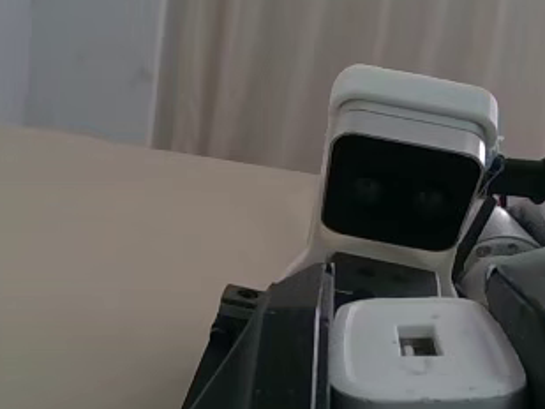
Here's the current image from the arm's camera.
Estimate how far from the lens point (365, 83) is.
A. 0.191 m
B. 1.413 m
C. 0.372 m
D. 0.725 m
A. 0.191 m
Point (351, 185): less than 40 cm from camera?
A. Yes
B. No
A. Yes
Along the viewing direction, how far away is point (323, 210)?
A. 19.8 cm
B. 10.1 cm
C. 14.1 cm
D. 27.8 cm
A. 19.8 cm
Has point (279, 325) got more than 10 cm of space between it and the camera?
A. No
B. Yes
A. No
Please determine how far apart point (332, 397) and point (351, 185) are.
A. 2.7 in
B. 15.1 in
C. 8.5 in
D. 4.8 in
D. 4.8 in
